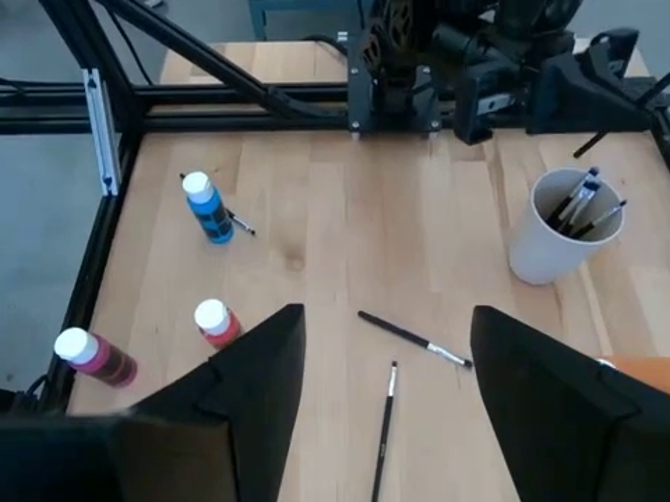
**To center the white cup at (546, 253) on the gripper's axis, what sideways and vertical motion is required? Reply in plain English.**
You'd move 18.1 cm to the right and 10.5 cm down.

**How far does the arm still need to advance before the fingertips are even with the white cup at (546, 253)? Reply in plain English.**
Around 31.7 cm to go.

